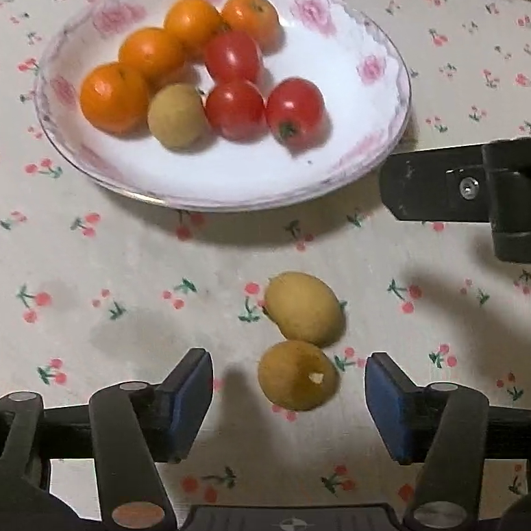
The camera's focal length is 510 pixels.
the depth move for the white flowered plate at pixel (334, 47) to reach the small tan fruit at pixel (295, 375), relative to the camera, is closer
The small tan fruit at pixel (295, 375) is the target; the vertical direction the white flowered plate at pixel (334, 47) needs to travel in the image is down.
